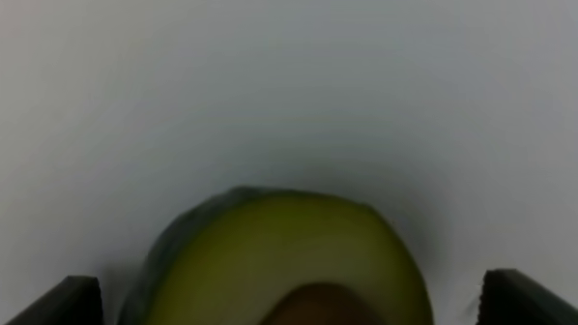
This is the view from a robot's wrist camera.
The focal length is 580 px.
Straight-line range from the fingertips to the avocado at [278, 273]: 2.6 cm.
